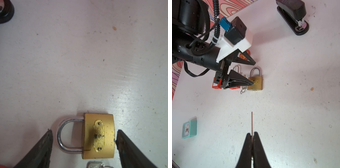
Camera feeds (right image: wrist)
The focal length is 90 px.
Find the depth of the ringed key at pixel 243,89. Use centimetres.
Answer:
Looks like 32.7 centimetres.
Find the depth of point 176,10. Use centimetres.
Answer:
That's 16.6 centimetres.
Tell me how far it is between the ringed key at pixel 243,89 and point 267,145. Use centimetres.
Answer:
About 17.1 centimetres, straight-line.
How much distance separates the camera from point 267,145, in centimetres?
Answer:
Roughly 24.5 centimetres.
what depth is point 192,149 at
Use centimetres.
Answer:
Roughly 38.3 centimetres.
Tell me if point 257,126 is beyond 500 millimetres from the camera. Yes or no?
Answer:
no
